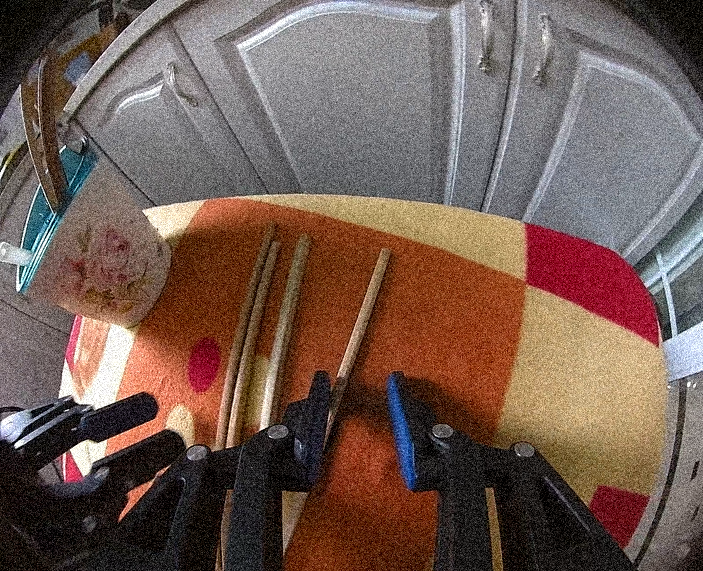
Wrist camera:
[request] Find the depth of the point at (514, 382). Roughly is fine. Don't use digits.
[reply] Eleven centimetres
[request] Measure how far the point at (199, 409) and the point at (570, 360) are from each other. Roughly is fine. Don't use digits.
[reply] Twenty-two centimetres
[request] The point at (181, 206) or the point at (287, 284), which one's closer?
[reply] The point at (287, 284)
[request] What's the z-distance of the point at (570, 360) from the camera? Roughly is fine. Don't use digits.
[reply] Eleven centimetres
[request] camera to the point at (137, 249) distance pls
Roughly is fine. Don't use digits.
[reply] Fifteen centimetres
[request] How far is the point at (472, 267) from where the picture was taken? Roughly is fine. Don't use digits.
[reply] Fourteen centimetres
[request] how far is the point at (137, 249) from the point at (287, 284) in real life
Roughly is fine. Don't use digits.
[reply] Twelve centimetres
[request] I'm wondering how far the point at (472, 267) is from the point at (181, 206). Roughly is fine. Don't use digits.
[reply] Twenty-six centimetres
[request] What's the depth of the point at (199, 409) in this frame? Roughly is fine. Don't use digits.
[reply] Fourteen centimetres
